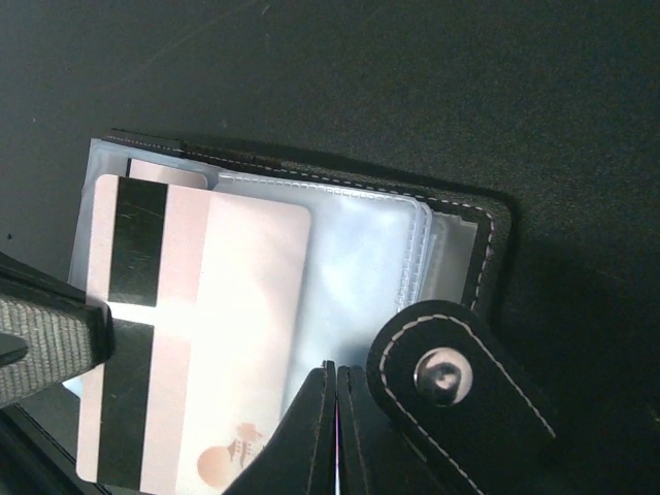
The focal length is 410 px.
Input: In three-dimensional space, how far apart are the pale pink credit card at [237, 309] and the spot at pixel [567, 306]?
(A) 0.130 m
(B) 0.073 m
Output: (B)
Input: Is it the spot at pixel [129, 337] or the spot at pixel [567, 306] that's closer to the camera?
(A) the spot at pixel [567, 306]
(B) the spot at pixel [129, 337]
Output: (A)
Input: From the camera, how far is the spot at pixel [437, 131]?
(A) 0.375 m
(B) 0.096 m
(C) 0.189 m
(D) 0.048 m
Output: (B)
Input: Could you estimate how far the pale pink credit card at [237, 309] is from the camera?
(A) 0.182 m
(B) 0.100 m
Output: (B)
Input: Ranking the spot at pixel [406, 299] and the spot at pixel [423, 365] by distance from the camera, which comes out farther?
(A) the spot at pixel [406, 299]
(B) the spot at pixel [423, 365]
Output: (A)
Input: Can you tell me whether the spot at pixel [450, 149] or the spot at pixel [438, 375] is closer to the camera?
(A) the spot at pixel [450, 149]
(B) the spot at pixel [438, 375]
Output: (B)
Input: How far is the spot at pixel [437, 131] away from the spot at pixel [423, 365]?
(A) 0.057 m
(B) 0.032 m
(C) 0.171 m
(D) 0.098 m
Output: (A)
